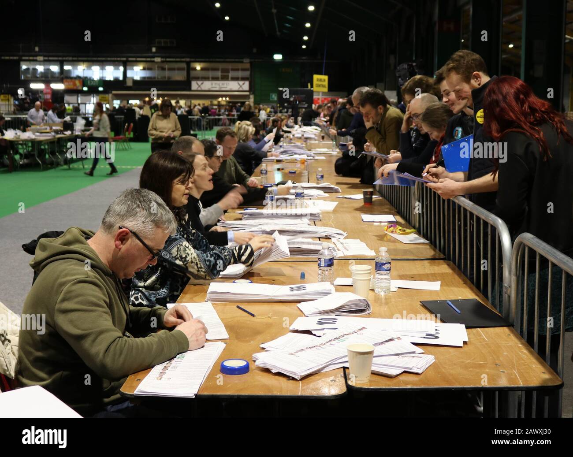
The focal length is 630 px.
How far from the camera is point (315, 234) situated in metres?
3.85

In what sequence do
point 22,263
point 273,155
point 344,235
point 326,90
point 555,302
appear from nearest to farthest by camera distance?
1. point 555,302
2. point 344,235
3. point 22,263
4. point 273,155
5. point 326,90

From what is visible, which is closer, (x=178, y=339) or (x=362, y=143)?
(x=178, y=339)

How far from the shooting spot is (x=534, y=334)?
7.82 ft

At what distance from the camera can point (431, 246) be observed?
3777mm

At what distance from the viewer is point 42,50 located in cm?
3997

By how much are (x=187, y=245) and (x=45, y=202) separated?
25.6 ft

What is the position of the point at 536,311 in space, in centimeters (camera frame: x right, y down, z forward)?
(95, 32, 239)

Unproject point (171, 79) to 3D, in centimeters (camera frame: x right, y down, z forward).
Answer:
(-759, -988, 4141)

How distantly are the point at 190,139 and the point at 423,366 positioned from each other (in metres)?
2.98

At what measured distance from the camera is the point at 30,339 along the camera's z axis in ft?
6.82

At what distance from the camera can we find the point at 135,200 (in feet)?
7.30

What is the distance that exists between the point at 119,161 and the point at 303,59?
24167 millimetres

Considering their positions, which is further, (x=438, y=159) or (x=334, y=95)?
(x=334, y=95)

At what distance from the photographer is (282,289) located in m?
2.82

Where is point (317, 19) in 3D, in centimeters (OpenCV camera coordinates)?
(117, -800, 2392)

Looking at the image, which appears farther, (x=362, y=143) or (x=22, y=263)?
(x=362, y=143)

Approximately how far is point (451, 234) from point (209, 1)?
3121 cm

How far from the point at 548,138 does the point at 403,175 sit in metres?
0.94

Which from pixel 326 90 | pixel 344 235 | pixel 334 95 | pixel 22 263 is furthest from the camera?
pixel 334 95

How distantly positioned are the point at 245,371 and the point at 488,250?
1.53 m

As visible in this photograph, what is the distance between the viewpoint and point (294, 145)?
11.0m

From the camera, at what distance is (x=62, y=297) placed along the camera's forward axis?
6.36 ft
